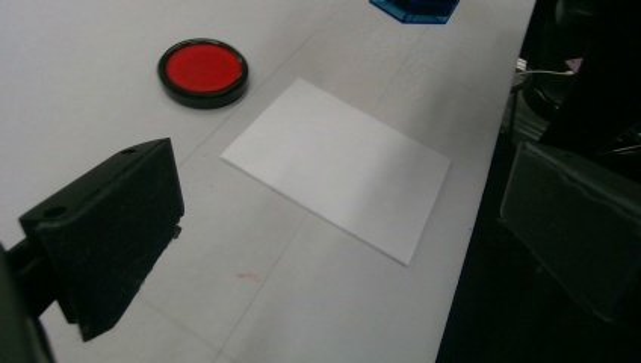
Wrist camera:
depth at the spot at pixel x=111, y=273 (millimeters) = 63
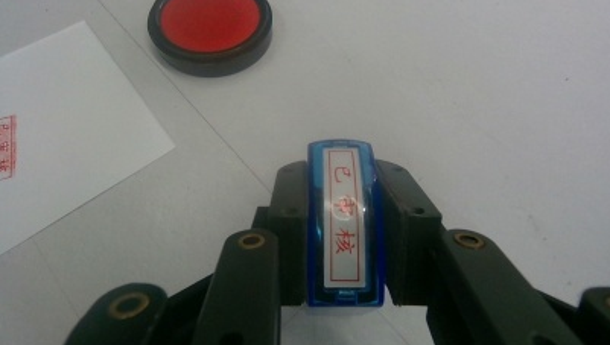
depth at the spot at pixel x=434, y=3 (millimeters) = 217
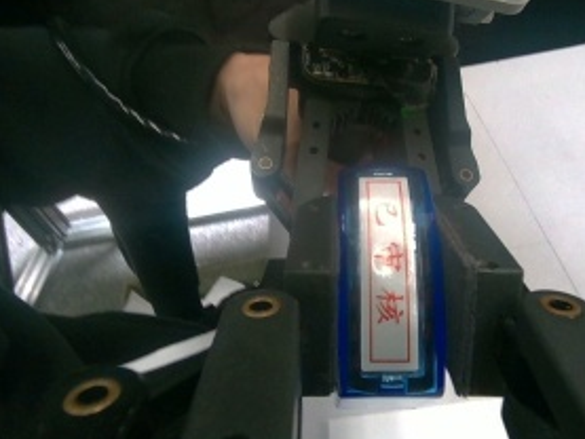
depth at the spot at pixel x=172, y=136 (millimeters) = 278
